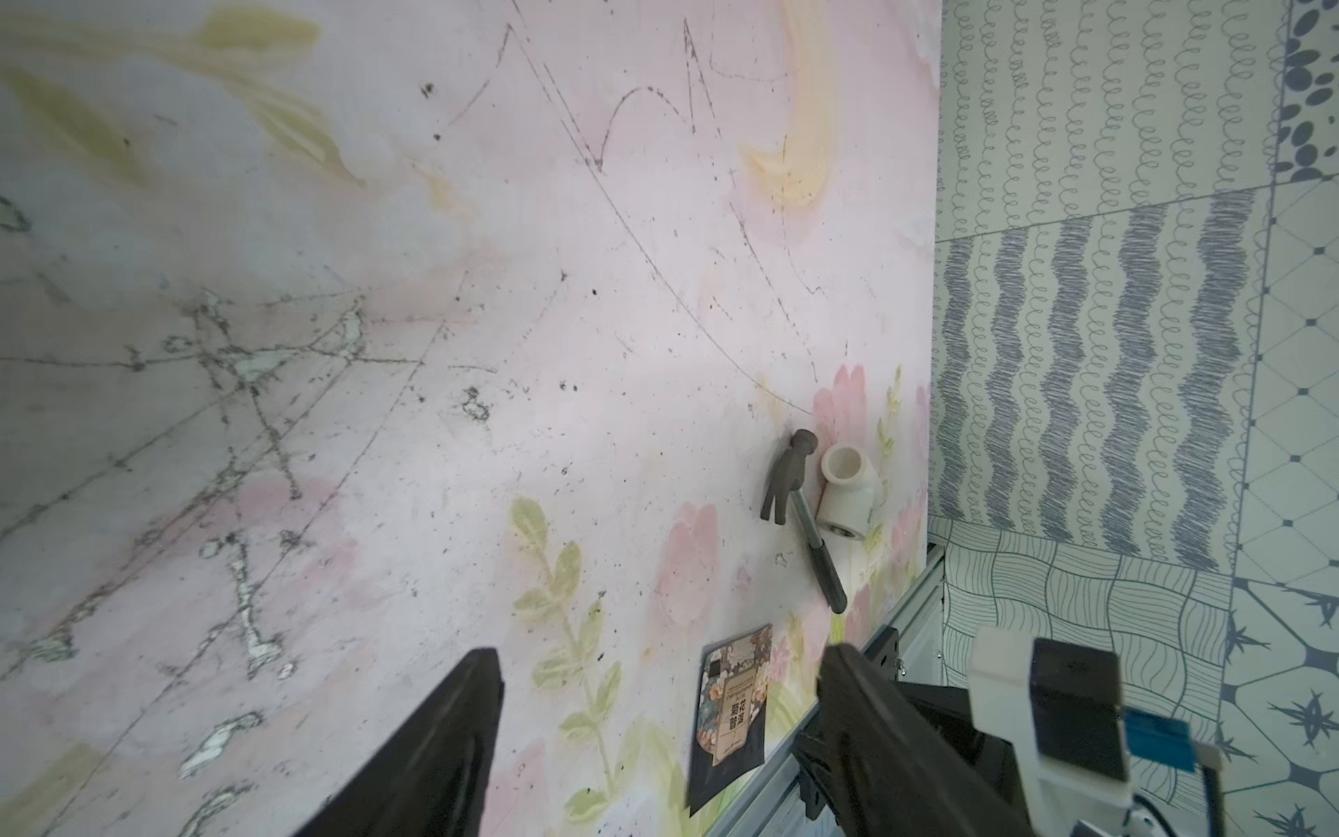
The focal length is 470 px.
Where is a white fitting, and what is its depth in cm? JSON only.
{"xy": [848, 472], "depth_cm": 36.2}
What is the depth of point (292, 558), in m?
0.14
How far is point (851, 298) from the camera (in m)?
0.40
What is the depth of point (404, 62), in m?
0.15
